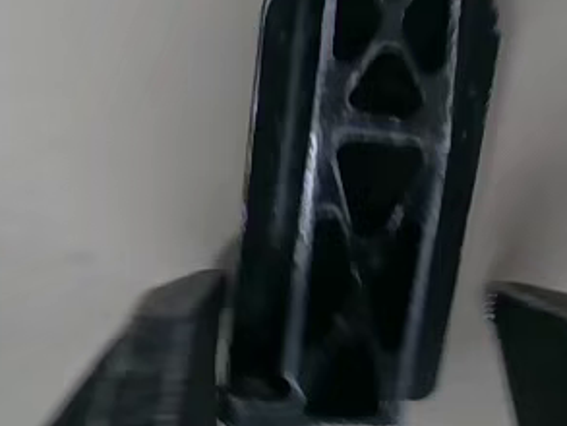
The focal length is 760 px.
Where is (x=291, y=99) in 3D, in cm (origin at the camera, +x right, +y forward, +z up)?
(0.1, 8.0, 1.2)

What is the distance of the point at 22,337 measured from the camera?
101 millimetres

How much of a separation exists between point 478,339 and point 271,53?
45 millimetres

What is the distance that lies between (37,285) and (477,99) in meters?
0.059

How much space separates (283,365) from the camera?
0.088m

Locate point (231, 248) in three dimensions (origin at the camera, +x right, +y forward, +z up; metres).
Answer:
(-0.007, 0.097, -0.005)

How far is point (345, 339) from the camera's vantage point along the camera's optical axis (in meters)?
0.087

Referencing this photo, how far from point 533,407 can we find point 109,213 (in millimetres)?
55

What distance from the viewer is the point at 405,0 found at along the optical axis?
7.6cm

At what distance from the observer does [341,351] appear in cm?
8.8

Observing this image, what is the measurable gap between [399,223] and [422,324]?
0.042ft

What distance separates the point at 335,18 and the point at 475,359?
0.048m

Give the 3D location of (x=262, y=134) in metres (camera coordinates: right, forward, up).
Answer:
(-0.002, 0.084, 0.009)

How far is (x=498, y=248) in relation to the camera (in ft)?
0.310

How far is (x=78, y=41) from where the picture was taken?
88 mm

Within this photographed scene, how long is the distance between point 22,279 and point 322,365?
4.0cm

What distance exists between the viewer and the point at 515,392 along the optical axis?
0.295ft

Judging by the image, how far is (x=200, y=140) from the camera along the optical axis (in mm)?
92
